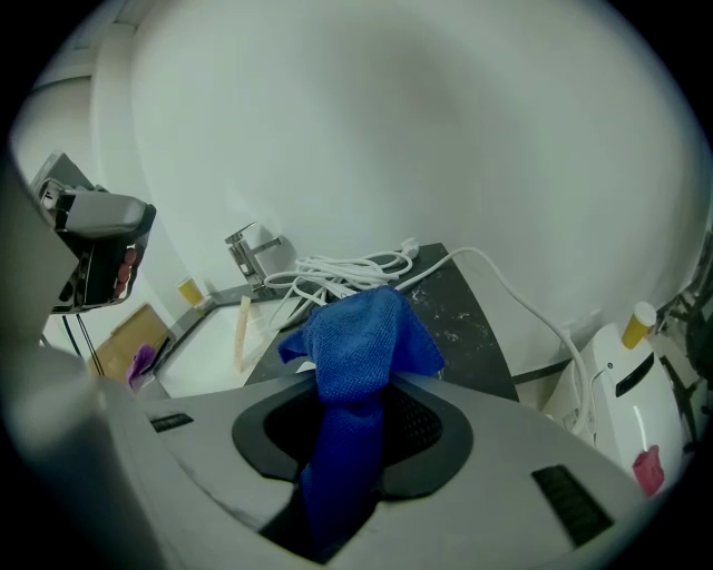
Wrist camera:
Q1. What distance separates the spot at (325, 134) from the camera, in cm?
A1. 29.6

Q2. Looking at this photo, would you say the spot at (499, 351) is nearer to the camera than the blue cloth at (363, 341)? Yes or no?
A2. no

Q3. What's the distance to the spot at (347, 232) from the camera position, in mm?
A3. 404

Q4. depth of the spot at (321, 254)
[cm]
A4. 45.1

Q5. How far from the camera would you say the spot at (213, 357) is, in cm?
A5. 35.0

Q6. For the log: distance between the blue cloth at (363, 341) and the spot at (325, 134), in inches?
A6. 16.6

